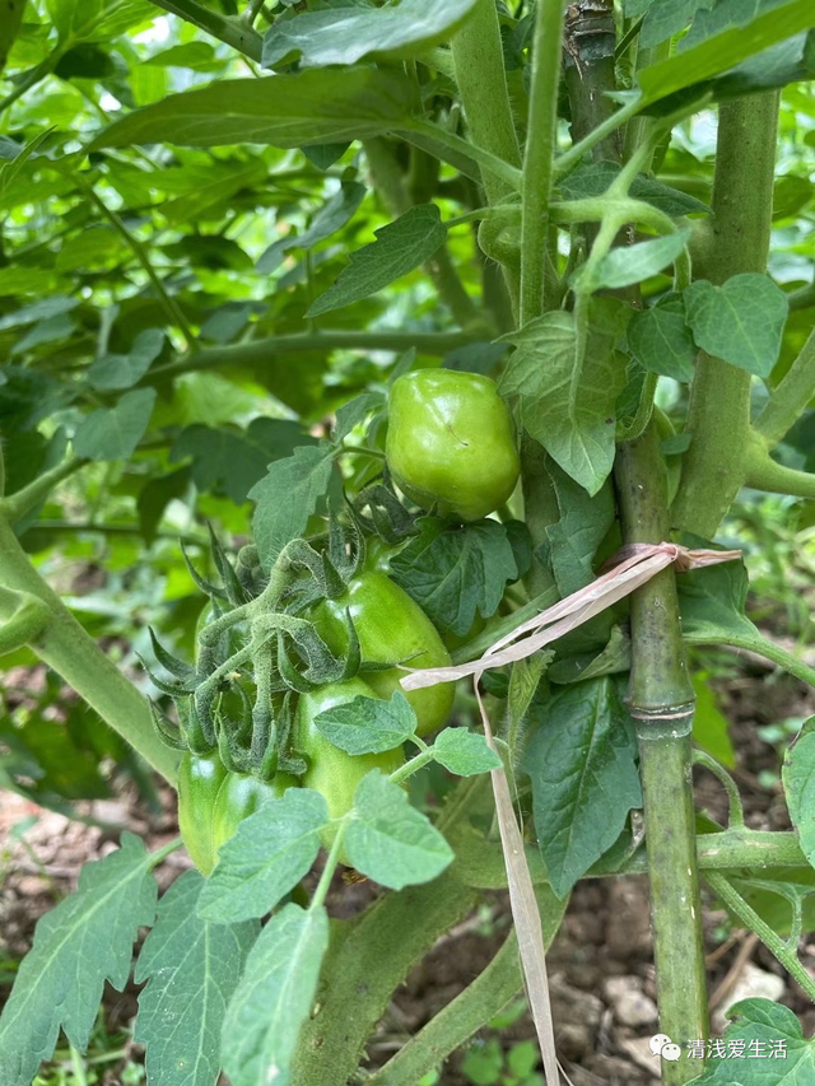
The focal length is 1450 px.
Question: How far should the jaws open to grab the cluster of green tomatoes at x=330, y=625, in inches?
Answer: 3.5 inches.

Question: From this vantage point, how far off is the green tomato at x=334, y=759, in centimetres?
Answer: 43.6 centimetres.

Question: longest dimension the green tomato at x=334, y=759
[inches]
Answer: 2.2 inches.

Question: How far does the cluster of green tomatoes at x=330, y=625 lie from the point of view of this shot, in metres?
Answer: 0.463 metres.

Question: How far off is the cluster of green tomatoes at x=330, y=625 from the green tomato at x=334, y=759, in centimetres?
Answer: 4.7 centimetres.

